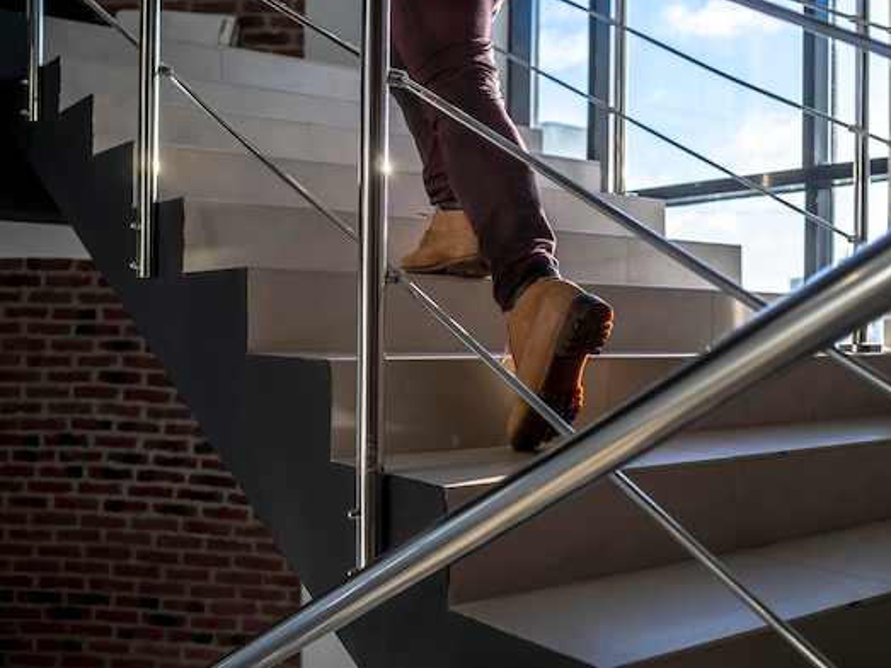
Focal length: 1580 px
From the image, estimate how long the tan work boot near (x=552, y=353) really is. 0.29m.
